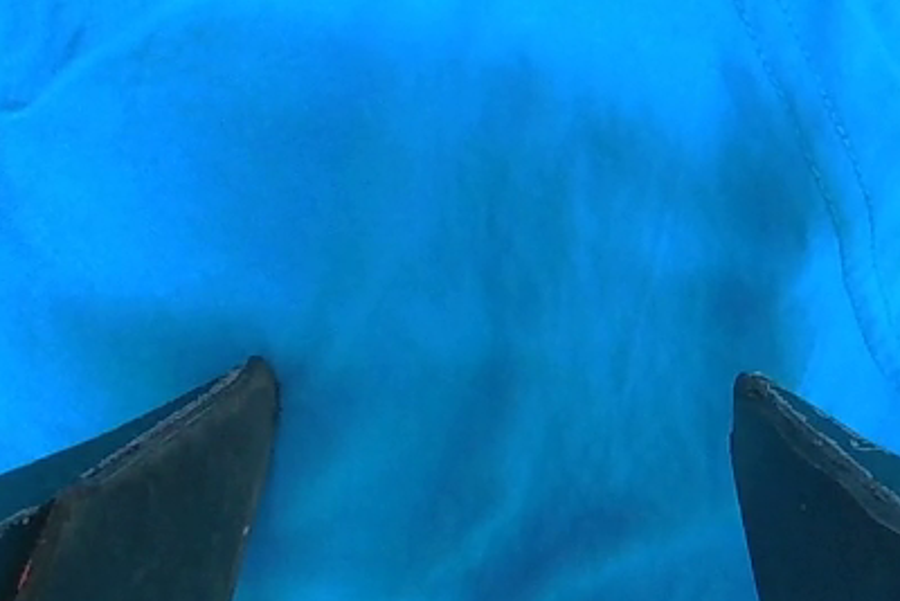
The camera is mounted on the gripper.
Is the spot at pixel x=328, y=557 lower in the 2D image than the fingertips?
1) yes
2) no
1
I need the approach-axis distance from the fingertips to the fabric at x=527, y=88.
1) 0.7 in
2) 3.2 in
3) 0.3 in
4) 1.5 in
4
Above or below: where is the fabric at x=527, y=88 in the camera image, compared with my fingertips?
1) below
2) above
2
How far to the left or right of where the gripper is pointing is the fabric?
right by 0.2 in
